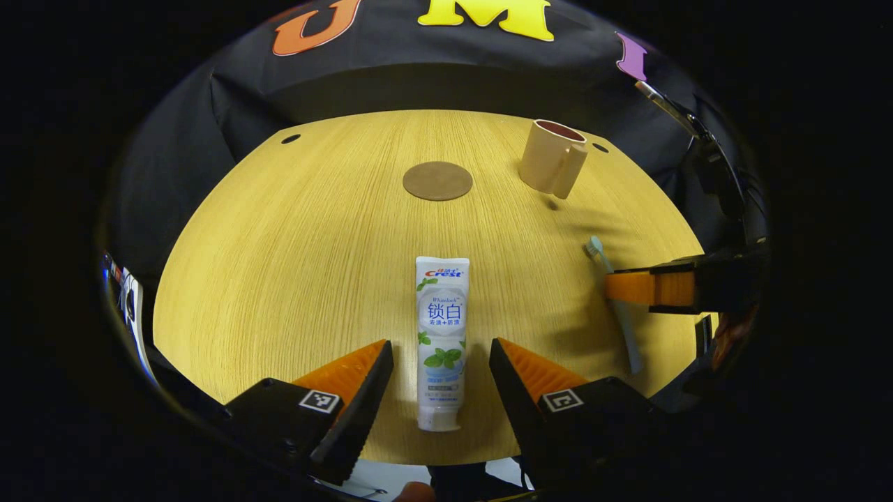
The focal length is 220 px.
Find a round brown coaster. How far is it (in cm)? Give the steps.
Pixel: (435, 180)
Endpoints: (402, 180), (472, 180)
Apparent size = 472 − 402 = 70 px
Actual size ≈ 8.2 cm
Depth = focal length × actual size ÷ apparent size = 220 × 8.2 ÷ 70 = 25.8 cm
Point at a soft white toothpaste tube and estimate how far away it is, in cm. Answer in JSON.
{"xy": [441, 405], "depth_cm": 10.6}
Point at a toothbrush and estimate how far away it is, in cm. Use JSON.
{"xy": [594, 246], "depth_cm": 19.1}
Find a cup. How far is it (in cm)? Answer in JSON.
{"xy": [553, 159], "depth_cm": 20.9}
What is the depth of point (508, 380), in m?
0.098
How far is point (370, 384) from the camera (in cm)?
8.4
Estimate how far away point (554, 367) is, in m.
0.092
